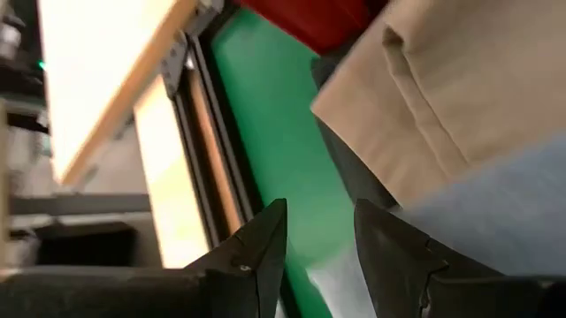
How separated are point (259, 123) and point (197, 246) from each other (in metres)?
0.161

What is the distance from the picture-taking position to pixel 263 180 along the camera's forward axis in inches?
10.97

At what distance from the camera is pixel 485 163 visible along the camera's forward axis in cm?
11.5

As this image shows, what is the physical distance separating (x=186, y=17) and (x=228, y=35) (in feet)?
0.316

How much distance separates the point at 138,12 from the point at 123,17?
51mm

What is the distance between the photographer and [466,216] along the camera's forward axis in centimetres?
11.9

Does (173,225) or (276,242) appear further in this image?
(173,225)

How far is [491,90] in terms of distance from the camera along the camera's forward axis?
4.42 inches

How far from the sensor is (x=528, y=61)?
10.6 cm

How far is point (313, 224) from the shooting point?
241mm

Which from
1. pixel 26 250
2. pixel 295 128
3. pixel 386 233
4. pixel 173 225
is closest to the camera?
pixel 386 233

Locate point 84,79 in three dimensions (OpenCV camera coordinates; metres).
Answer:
(-0.385, -0.159, 0.542)

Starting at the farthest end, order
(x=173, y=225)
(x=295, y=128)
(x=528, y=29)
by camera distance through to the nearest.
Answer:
(x=173, y=225)
(x=295, y=128)
(x=528, y=29)

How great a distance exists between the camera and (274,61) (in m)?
0.281

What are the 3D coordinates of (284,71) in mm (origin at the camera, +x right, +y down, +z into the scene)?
(-1, -87, 273)

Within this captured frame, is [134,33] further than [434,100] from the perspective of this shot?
Yes

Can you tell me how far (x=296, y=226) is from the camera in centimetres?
25.2

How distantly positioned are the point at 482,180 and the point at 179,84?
329mm

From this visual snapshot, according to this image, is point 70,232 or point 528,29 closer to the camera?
point 528,29

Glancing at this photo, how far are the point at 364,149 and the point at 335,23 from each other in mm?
77

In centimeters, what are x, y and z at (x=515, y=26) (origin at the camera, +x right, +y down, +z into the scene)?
(8.7, -5.1, 10.8)

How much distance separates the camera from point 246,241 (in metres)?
0.070

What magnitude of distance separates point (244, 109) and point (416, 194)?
211 mm
